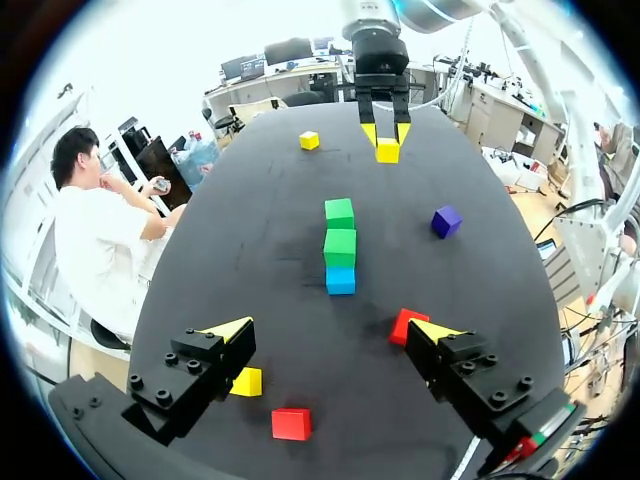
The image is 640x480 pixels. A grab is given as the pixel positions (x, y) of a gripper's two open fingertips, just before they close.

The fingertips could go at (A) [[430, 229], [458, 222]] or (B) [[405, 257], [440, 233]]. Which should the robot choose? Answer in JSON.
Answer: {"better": "A", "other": "finger_hits_object"}

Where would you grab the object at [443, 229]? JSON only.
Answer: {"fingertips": [[432, 210], [457, 243]]}

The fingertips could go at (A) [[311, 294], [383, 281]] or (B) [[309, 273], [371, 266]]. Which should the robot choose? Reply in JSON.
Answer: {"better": "B", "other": "slips"}

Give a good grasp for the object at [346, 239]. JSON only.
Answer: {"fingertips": [[317, 264], [364, 264]]}

